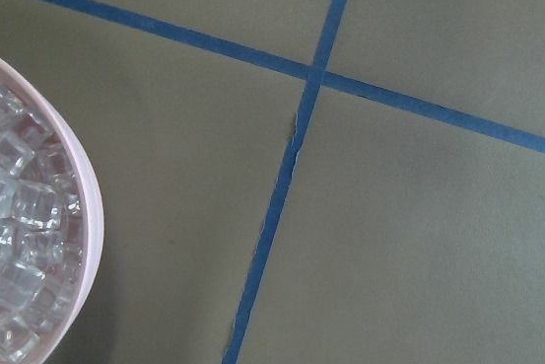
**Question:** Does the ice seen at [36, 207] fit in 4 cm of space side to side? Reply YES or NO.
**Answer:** YES

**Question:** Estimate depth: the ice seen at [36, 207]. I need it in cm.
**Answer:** 26.4

